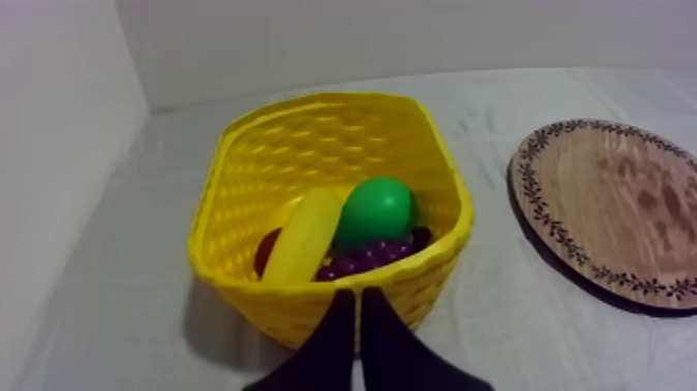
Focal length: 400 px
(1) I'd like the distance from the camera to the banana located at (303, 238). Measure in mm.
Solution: 306
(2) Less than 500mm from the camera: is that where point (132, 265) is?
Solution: yep
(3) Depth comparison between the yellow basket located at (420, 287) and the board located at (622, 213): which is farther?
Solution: board
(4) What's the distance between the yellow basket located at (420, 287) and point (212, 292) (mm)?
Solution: 210
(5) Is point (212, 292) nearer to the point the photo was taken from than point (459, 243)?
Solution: nope
